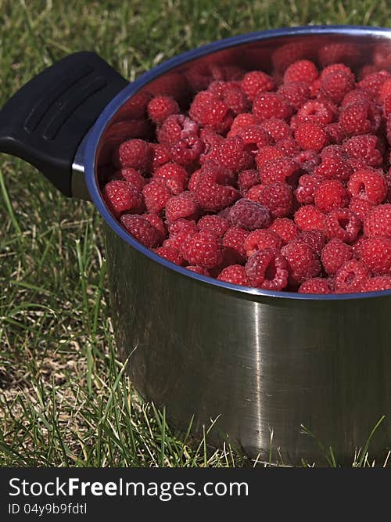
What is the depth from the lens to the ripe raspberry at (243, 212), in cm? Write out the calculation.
Edge pixels: (226, 208), (271, 222)
True span parallel to the image plane ≈ 2.1 cm
Span in the image = √((271 − 226)² + (222 − 208)²) = 47 px
Focal length ≈ 1740 px
Depth = focal length × true span ÷ span in the image = 1740 × 2.1 ÷ 47 = 77.7 cm
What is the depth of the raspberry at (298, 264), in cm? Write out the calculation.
Edge pixels: (294, 241), (304, 281)
True span parallel to the image plane ≈ 1.8 cm
Span in the image = √((304 − 294)² + (281 − 241)²) = 41 px
Depth = focal length × true span ÷ span in the image = 1740 × 1.8 ÷ 41 = 76.4 cm
